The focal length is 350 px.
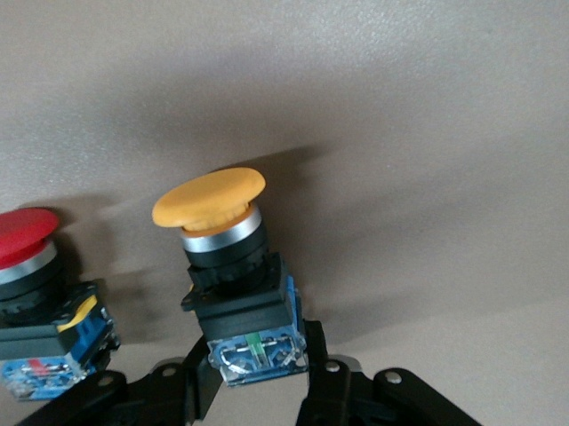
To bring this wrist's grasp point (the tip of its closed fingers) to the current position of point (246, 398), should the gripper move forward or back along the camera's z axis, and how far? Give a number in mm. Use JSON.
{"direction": "forward", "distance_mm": 19}

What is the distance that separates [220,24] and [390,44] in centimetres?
5.9

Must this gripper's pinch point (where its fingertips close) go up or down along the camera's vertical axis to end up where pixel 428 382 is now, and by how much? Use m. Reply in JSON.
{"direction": "down", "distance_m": 0.026}

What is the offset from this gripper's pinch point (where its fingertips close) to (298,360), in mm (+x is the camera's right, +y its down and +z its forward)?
(15, -4, -33)

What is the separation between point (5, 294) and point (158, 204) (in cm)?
7.1

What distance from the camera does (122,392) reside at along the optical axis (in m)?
0.105

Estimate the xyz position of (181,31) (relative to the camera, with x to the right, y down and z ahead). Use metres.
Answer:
(-0.037, -0.064, 0.119)

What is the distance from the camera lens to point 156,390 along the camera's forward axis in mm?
105

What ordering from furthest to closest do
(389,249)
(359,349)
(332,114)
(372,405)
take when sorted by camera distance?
(359,349), (389,249), (332,114), (372,405)

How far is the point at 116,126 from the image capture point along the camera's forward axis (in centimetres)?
13.2

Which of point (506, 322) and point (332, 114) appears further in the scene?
point (506, 322)

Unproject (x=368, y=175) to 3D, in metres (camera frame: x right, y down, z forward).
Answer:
(0.032, -0.016, 0.136)

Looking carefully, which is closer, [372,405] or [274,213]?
[372,405]

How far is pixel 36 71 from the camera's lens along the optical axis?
0.411 ft

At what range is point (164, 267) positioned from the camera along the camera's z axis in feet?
0.509

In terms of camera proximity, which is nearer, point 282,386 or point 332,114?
point 332,114

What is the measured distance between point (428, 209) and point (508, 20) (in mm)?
70

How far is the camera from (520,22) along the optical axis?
0.115 metres

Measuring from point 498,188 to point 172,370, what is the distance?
14.0 cm

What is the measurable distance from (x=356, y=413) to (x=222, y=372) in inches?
2.08

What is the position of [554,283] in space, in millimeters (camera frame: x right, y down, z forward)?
(119, 31, 151)

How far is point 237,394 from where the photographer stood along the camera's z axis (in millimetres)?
182

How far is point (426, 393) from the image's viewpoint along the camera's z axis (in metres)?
0.100

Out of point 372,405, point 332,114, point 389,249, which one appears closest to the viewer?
point 372,405

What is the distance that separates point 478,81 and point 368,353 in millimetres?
129

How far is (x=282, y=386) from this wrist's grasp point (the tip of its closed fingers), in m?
0.035

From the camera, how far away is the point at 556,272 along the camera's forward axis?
14.9 cm
